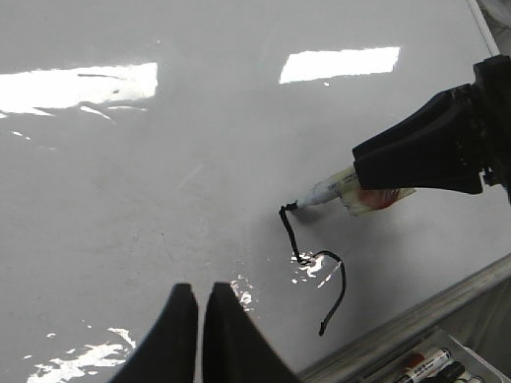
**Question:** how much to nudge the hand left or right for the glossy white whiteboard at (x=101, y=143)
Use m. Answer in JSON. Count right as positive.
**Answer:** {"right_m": -0.058}

